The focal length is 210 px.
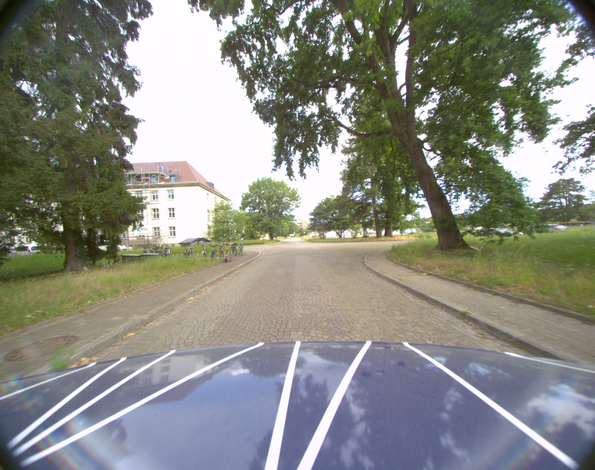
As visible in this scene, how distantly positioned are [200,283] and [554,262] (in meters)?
13.7

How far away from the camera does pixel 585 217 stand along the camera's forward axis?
252 feet

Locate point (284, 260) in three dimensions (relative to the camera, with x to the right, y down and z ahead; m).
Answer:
(-0.97, 1.55, 14.28)

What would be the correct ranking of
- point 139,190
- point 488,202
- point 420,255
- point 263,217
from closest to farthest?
1. point 488,202
2. point 420,255
3. point 139,190
4. point 263,217

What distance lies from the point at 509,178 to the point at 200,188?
1657 inches

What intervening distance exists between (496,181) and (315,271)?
8898mm

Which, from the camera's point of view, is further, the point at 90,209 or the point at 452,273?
the point at 90,209

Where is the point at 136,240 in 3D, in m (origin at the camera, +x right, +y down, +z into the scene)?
(-30.57, 0.53, 39.25)

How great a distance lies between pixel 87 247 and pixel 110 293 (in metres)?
8.08

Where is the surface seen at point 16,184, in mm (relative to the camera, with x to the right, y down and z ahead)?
(-8272, -1543, 6120)

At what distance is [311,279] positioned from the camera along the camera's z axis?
7.76 meters

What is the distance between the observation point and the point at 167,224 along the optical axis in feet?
129

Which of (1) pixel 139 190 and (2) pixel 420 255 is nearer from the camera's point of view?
(2) pixel 420 255

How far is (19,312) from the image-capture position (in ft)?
14.5

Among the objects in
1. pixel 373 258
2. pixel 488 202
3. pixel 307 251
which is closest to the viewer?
pixel 488 202

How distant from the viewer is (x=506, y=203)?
8775 mm

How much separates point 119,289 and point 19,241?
4502 millimetres

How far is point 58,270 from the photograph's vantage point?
11.2 m

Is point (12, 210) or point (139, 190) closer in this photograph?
point (12, 210)

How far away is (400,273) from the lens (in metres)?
8.00

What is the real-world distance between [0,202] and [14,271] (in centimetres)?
918

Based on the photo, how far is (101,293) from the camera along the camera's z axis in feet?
19.8

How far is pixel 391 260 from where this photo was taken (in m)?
11.3
